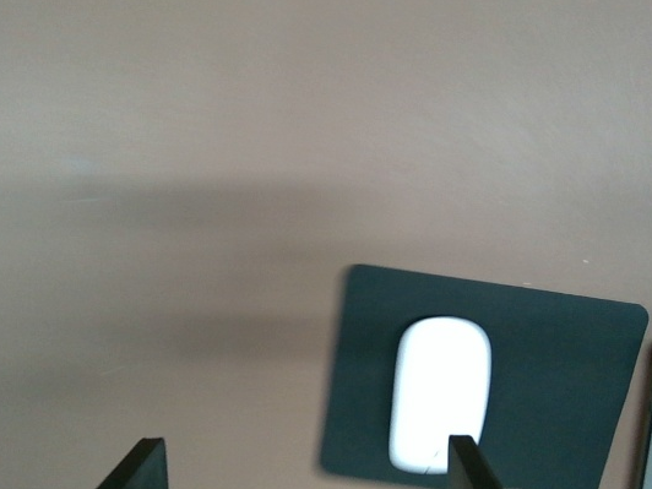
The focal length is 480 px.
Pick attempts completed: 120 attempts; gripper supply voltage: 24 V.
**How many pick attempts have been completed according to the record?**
The record states that 120 pick attempts have been completed.

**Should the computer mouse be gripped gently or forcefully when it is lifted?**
Gently

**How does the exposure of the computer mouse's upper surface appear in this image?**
Very bright and overexposed

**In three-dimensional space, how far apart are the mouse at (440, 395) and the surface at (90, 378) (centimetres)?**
24.4 cm

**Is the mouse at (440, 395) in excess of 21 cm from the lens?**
Yes

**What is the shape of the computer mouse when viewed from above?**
An elongated rounded rectangle

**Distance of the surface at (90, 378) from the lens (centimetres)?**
33.6 cm

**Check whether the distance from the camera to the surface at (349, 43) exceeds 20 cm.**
Yes

